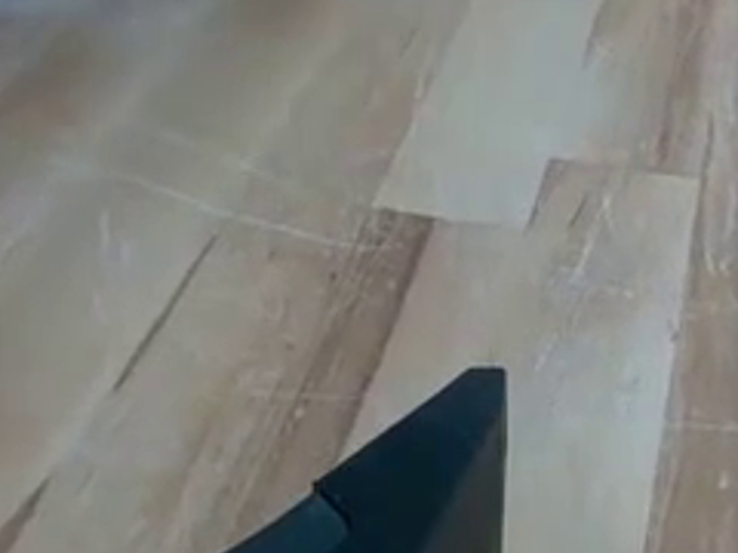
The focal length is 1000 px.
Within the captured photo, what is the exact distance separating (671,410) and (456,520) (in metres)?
0.16

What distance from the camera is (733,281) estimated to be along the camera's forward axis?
25.1cm

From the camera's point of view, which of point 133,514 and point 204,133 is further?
point 204,133

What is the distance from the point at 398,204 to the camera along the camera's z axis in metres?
0.29

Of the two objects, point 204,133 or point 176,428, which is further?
point 204,133

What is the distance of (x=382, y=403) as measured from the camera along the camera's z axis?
0.784ft

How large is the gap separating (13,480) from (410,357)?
9.2cm

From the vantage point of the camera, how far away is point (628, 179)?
28.4cm

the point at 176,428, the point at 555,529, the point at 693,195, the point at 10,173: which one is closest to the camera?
the point at 555,529

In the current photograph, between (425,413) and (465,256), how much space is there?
178 millimetres

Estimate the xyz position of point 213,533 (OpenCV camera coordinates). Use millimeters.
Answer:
(-32, 54, 221)

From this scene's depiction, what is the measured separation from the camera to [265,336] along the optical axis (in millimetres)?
258

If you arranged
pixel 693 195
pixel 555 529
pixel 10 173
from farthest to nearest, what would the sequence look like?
pixel 10 173, pixel 693 195, pixel 555 529

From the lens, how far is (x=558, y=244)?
26.9cm

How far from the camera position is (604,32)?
0.34 meters

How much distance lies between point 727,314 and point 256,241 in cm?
12.8

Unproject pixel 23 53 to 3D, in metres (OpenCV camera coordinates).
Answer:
(-0.115, -0.076, 0.360)

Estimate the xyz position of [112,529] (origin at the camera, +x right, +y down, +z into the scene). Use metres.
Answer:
(-0.053, 0.054, 0.225)

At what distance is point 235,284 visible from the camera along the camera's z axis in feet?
0.89

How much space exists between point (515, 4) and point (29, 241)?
181 mm

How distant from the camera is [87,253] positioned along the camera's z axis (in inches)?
11.28

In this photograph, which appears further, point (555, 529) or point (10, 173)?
point (10, 173)

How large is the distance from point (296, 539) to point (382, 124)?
25.2cm
